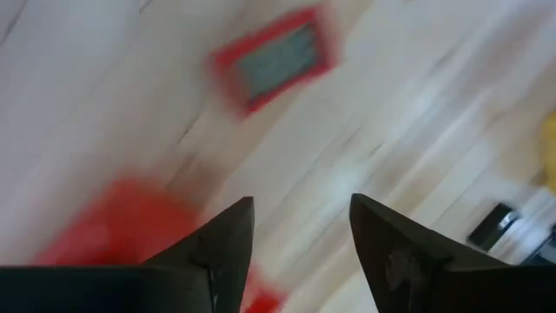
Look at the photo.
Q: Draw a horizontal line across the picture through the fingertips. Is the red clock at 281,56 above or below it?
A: In the picture, the red clock at 281,56 is above the fingertips.
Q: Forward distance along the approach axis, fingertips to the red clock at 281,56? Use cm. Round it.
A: 6 centimeters.
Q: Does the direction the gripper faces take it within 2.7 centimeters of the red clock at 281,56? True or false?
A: False.
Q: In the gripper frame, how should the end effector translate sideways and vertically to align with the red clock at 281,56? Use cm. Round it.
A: 1 centimeter to the left; 6 centimeters up.
